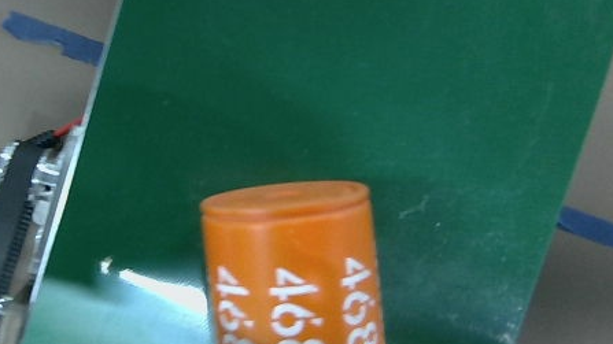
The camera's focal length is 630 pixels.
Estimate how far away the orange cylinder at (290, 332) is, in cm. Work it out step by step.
True size ~ 4.3 cm
Opposite edges: (216, 340), (382, 324)
Apparent size = sqrt((382 - 216)**2 + (340 - 324)**2) = 167 px
Distance from the camera = focal length * true size / apparent size = 630 * 4.3 / 167 = 16.2 cm
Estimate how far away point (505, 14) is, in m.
0.192
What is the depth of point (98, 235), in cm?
18.3
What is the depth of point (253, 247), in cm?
15.3
